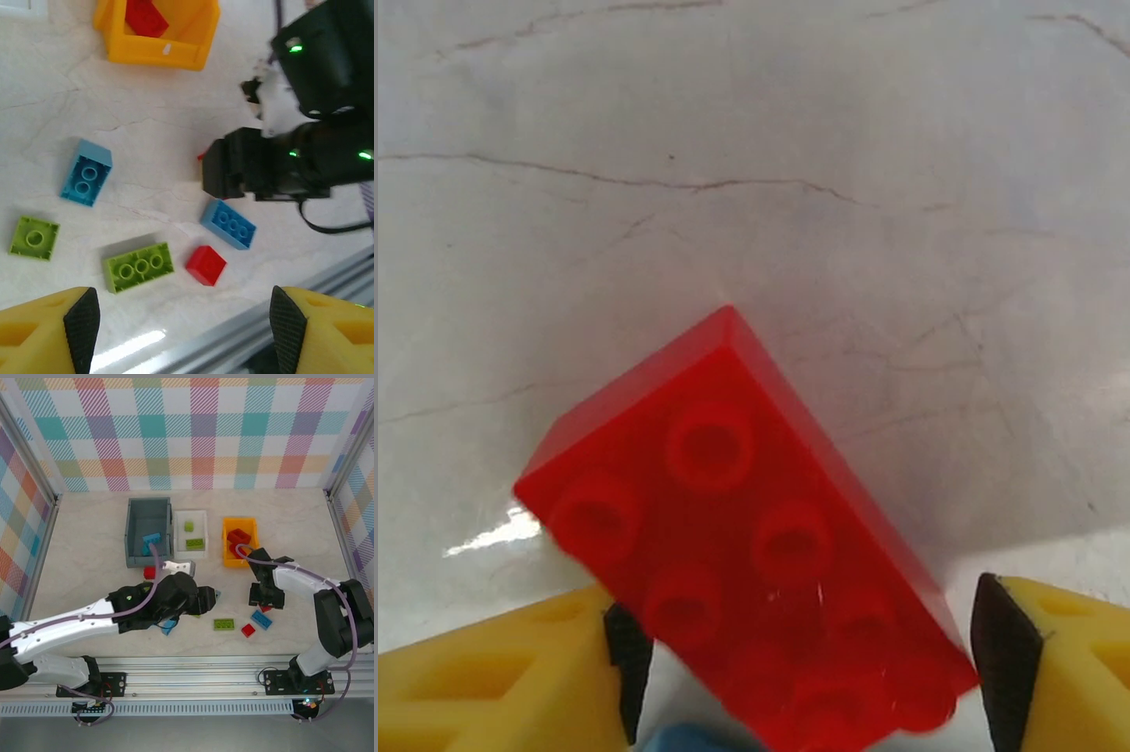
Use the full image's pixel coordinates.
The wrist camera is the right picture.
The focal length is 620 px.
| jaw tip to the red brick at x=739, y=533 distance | 1.1 inches. |
